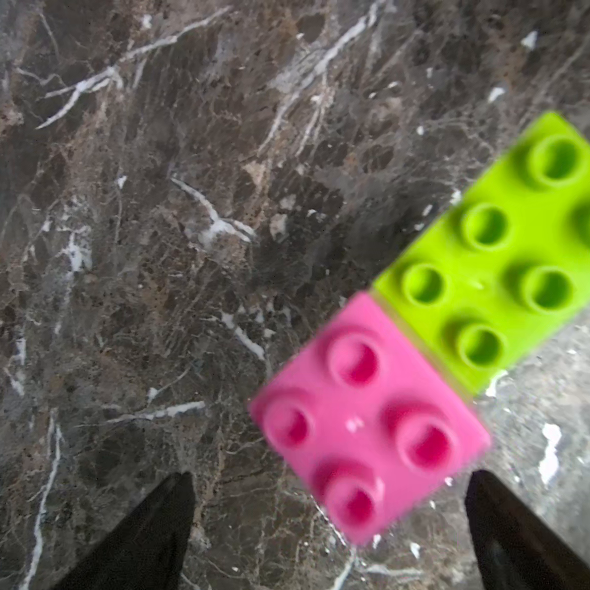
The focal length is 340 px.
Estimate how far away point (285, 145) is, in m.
0.209
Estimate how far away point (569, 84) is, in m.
0.172
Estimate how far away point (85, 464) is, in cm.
25.9
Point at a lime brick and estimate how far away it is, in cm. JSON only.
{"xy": [551, 225], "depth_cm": 6.5}
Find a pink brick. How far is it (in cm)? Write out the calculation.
Location: (360, 414)
Endpoints: (297, 474), (429, 365)
Span in the image = √((429 - 297)² + (474 - 365)²) = 171 px
Real span ≈ 2.9 cm
Distance from the camera = focal length × real span / span in the image = 340 × 2.9 / 171 = 5.8 cm
